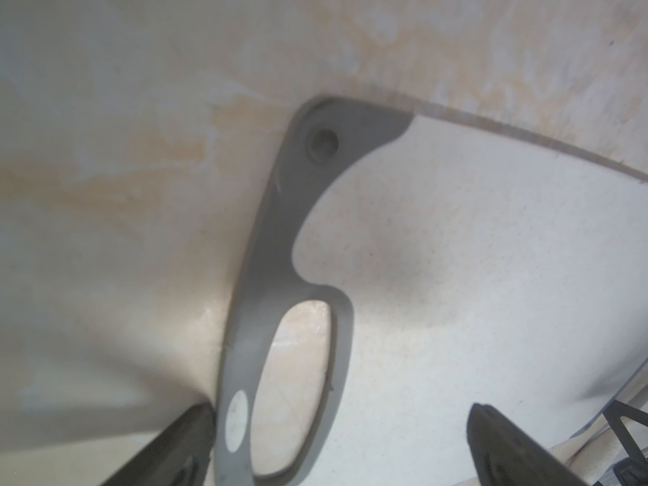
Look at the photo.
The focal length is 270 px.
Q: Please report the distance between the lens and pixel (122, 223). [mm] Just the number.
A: 60
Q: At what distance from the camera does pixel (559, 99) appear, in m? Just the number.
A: 0.088
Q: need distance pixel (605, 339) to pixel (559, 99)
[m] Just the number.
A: 0.179
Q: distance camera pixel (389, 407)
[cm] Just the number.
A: 12.3
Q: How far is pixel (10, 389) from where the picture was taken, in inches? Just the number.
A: 2.6
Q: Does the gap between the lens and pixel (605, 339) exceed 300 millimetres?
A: no
